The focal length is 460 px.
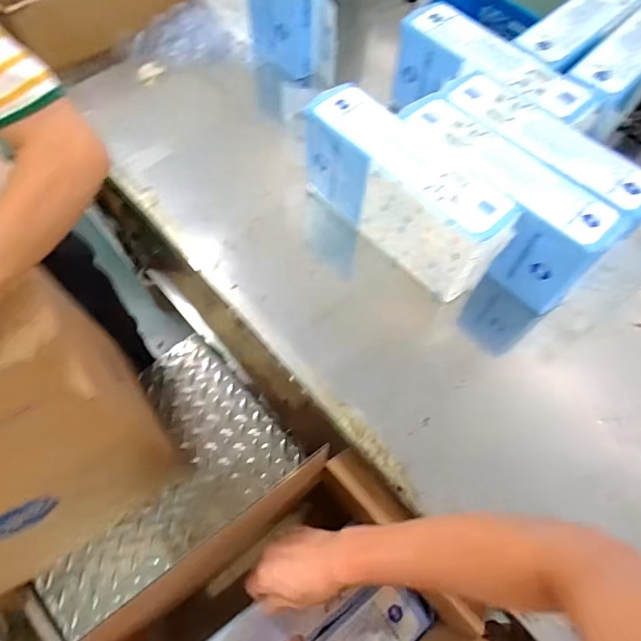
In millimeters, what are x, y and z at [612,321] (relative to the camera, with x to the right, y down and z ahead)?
(419, 2, 658)

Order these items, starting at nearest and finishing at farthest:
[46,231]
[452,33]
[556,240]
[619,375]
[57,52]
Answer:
[46,231]
[556,240]
[619,375]
[452,33]
[57,52]

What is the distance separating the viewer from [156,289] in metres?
1.406

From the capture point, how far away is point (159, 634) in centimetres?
75.0

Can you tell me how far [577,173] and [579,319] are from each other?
0.679ft

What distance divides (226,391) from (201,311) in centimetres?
45.9

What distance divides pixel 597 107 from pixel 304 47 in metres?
0.515

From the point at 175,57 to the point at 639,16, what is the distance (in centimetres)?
82.2

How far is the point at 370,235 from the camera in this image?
2.413 feet

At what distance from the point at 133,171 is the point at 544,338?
2.385ft

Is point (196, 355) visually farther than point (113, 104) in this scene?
Yes

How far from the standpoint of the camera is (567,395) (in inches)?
28.32

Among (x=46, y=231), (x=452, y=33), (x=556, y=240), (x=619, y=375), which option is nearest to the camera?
(x=46, y=231)

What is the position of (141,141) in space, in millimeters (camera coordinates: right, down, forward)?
(-314, -314, 808)

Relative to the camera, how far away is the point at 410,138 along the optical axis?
2.074ft

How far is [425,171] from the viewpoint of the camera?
602 mm

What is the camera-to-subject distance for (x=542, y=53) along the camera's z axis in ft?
2.385

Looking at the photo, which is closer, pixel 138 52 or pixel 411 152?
pixel 411 152

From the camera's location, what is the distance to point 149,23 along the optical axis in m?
0.922

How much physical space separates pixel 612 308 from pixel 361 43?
1230 mm

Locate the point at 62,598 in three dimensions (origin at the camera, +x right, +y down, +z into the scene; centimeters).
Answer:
(-44.8, 48.2, 79.7)

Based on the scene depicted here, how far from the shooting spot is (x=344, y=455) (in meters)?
0.623
